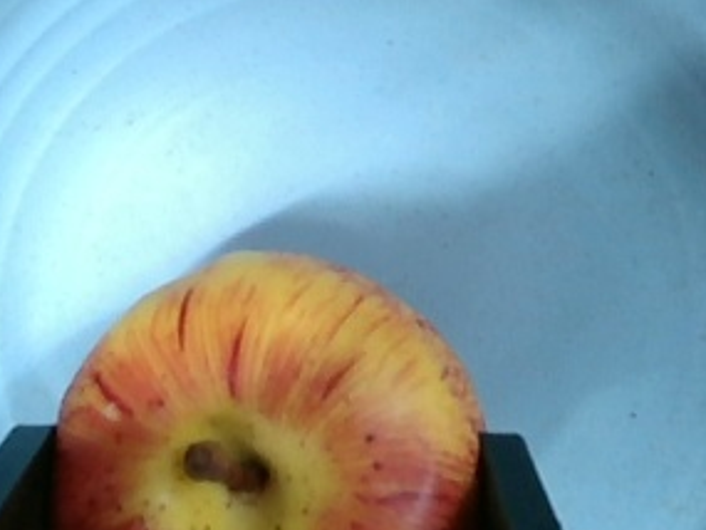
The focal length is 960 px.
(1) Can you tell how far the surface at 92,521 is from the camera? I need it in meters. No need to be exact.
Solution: The camera is 0.14 metres from the surface at 92,521.
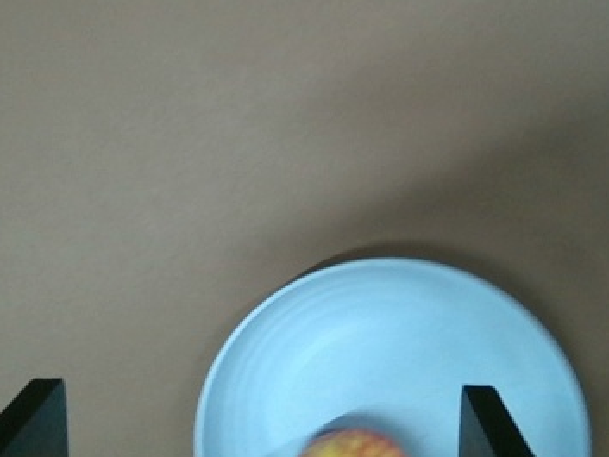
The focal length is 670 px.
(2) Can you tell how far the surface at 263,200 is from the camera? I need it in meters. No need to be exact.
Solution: The camera is 0.36 metres from the surface at 263,200.
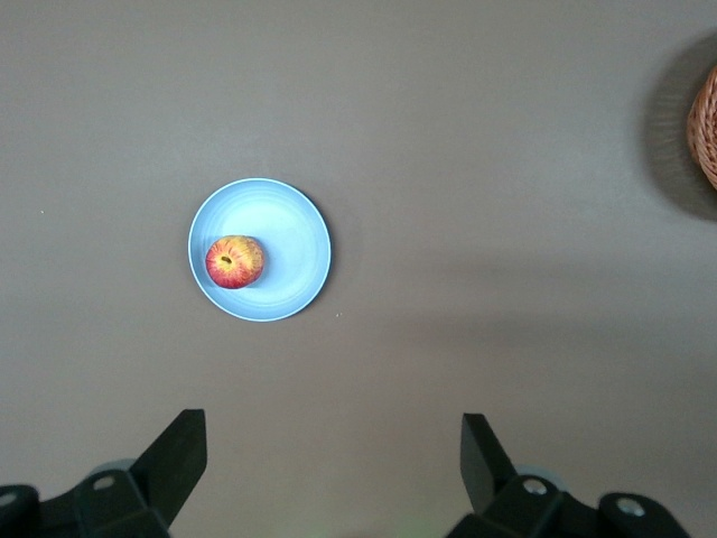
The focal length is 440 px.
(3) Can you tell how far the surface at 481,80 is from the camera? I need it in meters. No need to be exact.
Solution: The camera is 0.58 metres from the surface at 481,80.
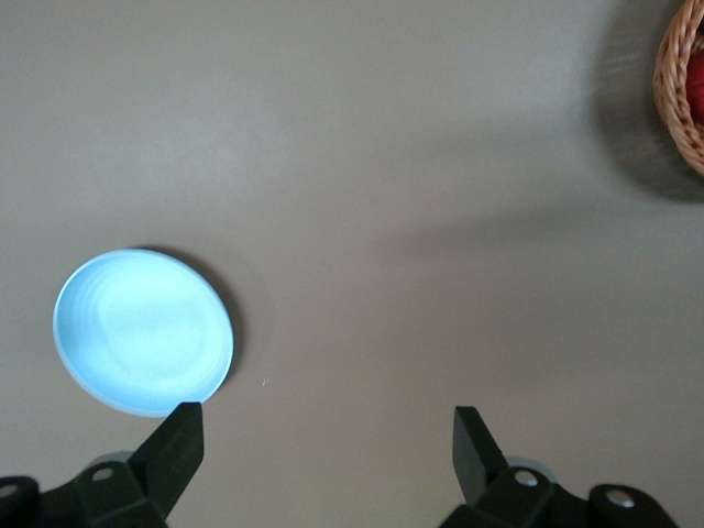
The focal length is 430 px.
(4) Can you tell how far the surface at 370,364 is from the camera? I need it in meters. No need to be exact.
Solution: The camera is 0.50 metres from the surface at 370,364.
